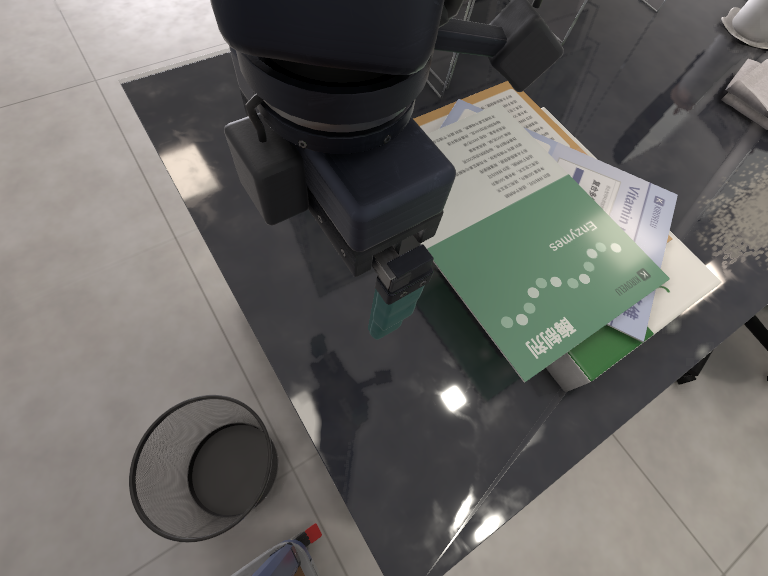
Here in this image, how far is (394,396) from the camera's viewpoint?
418mm

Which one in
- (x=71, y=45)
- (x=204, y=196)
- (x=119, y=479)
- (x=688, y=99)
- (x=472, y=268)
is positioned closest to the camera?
(x=472, y=268)

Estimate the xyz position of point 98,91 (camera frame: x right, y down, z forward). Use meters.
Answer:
(-1.065, -0.733, 1.542)

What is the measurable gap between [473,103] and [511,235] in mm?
203

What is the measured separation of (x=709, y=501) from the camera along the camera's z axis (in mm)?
1127

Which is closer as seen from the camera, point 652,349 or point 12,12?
point 652,349

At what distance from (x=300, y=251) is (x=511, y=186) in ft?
0.83

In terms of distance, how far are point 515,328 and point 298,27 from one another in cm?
33.9

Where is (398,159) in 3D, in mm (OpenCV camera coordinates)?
(6, -49, 158)

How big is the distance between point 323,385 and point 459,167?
0.29 m

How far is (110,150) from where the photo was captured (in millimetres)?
1433

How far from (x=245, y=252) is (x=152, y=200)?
1108 mm

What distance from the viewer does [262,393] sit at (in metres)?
1.14

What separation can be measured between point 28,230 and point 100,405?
24.84 inches

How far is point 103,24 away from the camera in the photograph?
1698mm

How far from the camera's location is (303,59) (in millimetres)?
121

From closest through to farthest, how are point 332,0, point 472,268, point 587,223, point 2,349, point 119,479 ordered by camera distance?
point 332,0 → point 472,268 → point 587,223 → point 119,479 → point 2,349

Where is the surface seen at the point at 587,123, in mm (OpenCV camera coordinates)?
(304, -246, 617)

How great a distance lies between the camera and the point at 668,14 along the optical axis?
763 mm

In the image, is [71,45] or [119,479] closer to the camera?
[119,479]

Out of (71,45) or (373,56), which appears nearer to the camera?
(373,56)

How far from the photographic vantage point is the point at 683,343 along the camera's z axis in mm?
475

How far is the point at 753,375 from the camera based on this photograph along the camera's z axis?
1302 mm
